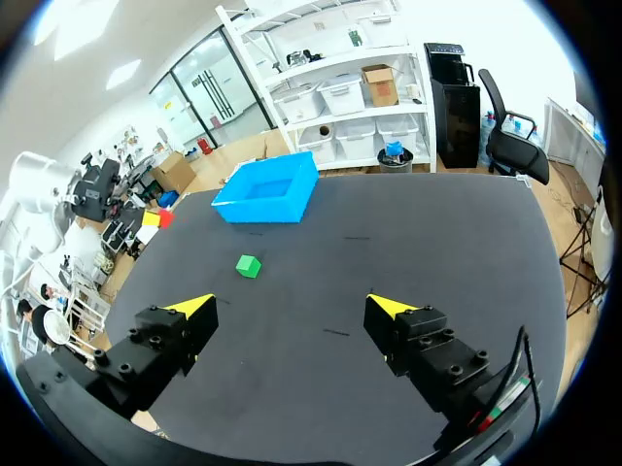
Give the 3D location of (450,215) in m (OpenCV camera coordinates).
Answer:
(0.262, -0.021, 0.287)

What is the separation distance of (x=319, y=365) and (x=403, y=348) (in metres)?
0.21

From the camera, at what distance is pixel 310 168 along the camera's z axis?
1.476 ft

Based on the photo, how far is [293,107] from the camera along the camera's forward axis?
1.30 m

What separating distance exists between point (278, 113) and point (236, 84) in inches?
95.30

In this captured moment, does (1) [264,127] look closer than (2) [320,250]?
No

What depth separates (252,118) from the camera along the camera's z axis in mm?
3425

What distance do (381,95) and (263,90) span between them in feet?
2.77

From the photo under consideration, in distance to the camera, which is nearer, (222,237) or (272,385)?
(272,385)

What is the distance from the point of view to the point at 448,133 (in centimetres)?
110.2

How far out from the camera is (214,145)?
3.97 meters

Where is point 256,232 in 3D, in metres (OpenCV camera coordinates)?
(-0.096, 0.012, 0.449)

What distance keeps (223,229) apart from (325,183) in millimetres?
282

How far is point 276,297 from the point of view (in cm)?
31.9

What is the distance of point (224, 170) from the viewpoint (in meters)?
2.85

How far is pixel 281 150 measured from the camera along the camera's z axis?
2.50 metres
